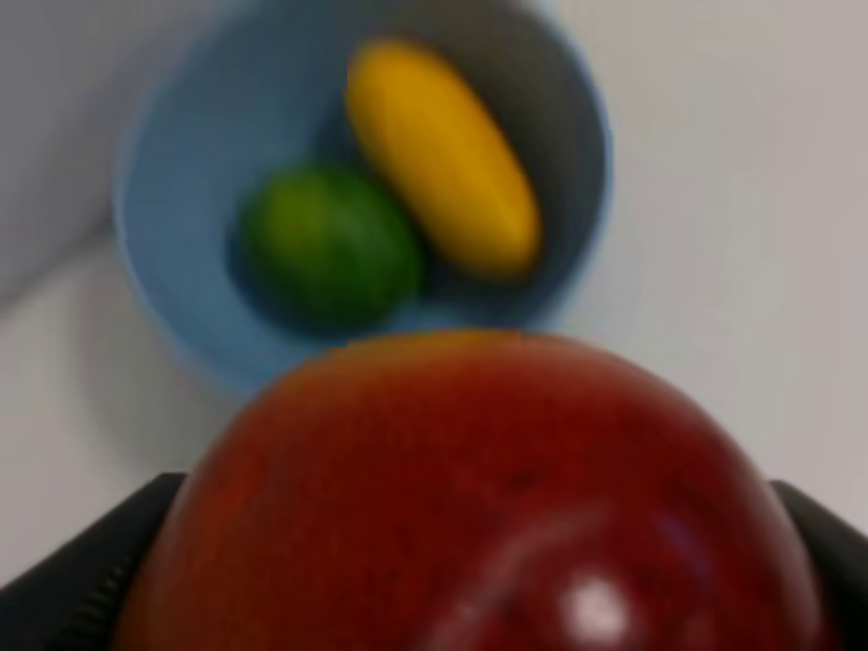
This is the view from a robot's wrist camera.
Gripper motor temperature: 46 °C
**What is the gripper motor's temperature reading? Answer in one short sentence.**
The gripper motor temperature reads 46 °C.

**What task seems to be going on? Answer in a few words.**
Putting fruit into a bowl

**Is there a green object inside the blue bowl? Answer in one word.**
Yes

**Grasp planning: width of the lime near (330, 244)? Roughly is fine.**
about 7cm

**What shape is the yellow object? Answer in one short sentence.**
The yellow object is long with rounded ends.

